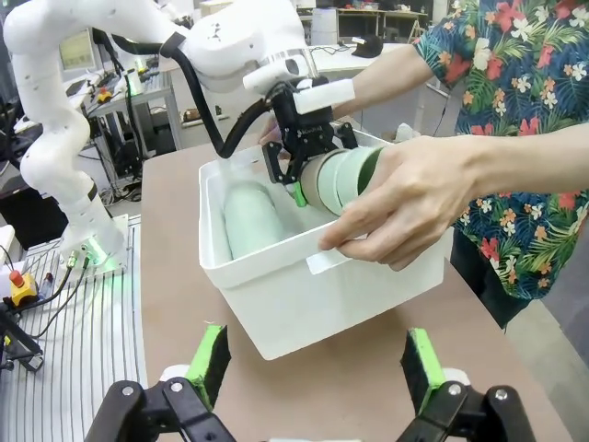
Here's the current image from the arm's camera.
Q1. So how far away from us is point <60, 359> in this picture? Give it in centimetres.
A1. Point <60, 359> is at a depth of 62.4 cm.

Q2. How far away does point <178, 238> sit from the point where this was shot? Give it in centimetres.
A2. The estimated depth of point <178, 238> from the camera is 71.1 cm.

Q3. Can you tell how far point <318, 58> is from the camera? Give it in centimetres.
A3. The depth of point <318, 58> is 179.9 cm.

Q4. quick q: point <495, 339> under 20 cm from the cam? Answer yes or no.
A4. No

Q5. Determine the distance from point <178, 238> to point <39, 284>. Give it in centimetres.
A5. The distance from point <178, 238> to point <39, 284> is 54.1 cm.

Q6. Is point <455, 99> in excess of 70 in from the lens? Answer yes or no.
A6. Yes

